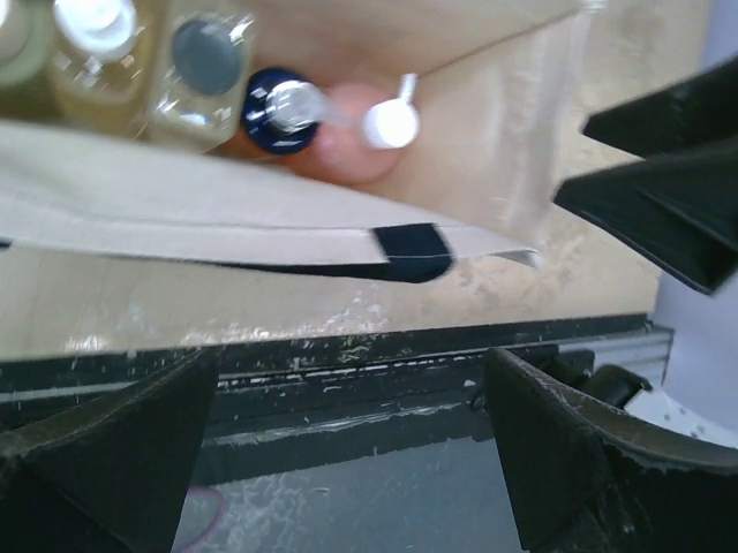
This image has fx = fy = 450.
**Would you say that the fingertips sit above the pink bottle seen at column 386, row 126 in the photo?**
no

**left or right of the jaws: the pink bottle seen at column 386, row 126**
right

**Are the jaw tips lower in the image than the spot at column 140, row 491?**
no

